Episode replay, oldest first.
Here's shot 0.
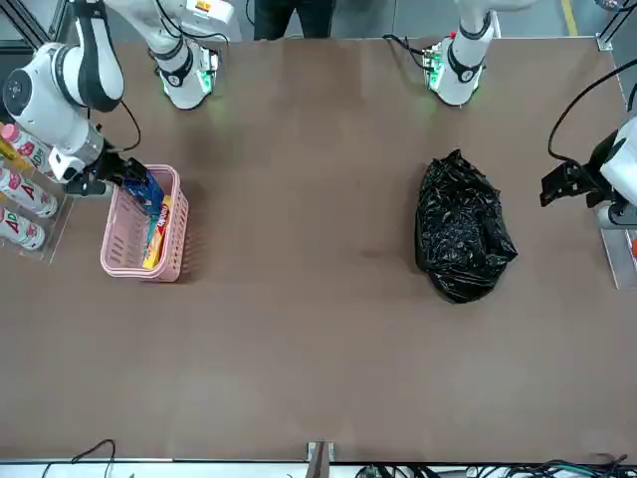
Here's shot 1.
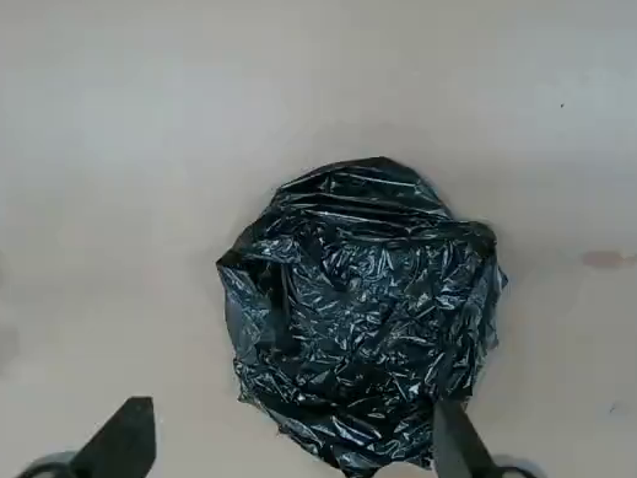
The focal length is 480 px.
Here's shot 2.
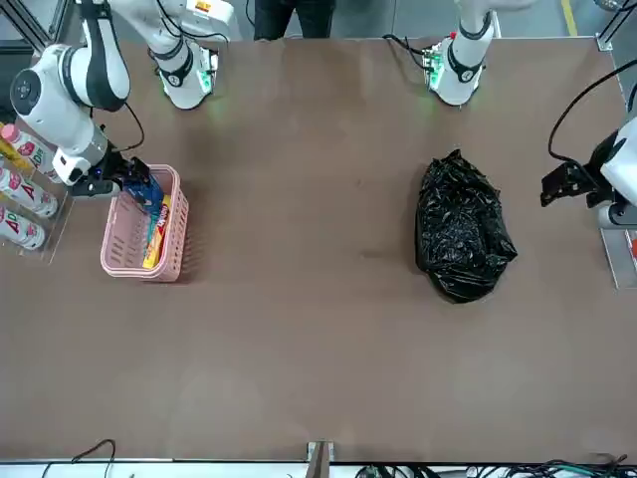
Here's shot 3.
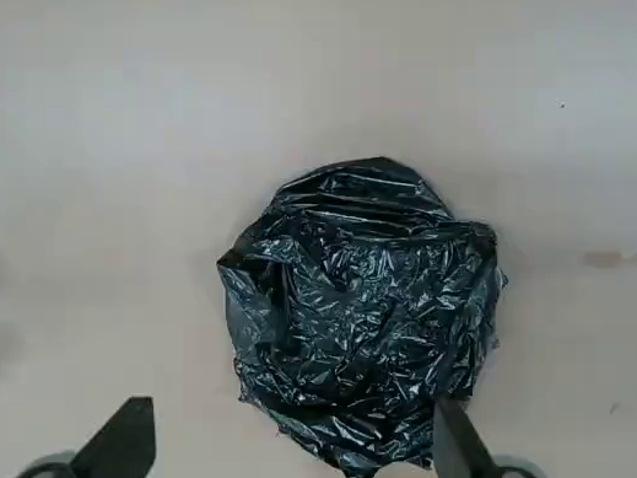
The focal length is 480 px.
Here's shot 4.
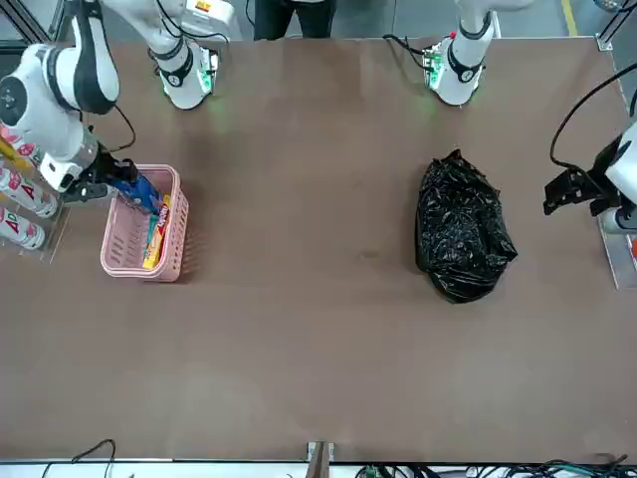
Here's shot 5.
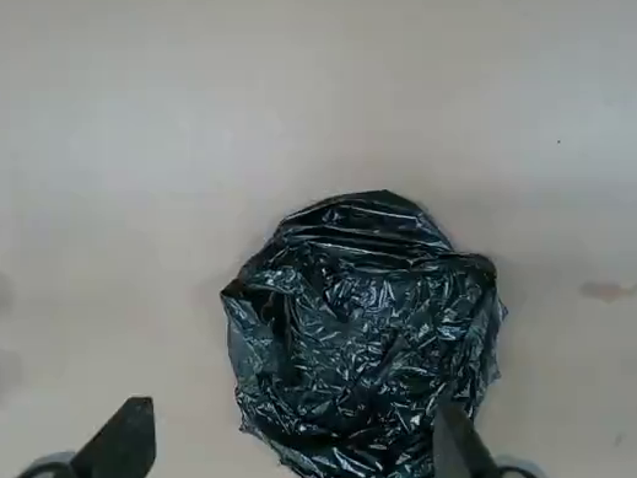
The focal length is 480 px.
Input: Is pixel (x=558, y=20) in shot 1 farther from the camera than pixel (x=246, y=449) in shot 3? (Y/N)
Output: N
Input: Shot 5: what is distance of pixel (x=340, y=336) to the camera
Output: ~23.5 inches
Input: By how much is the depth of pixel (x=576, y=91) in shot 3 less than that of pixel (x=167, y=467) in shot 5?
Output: 4.1 inches
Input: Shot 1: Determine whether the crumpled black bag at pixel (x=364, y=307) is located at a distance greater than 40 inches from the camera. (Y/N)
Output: N
